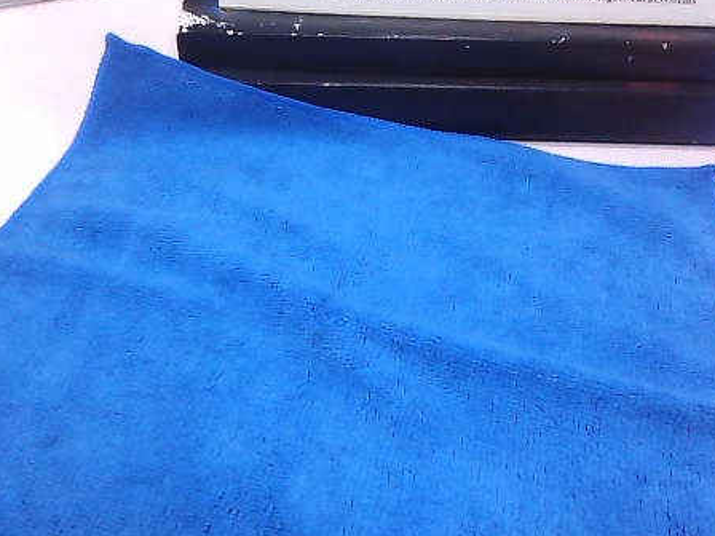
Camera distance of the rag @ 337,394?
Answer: Around 24.8 cm
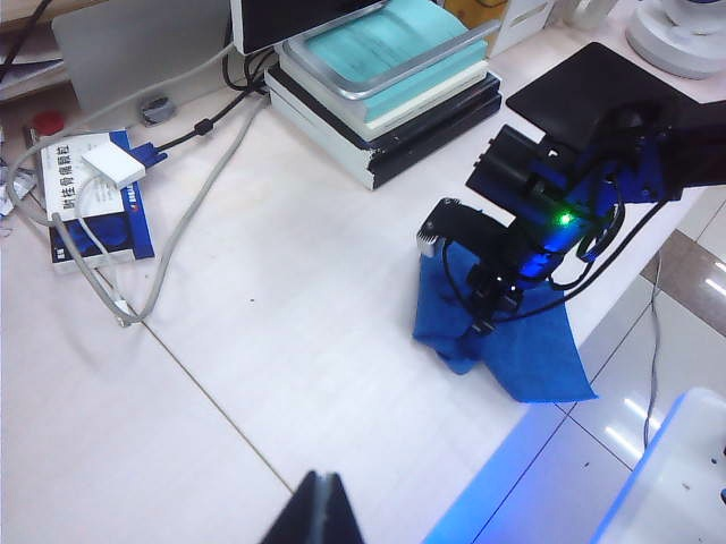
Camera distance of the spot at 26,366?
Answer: Around 49.1 cm
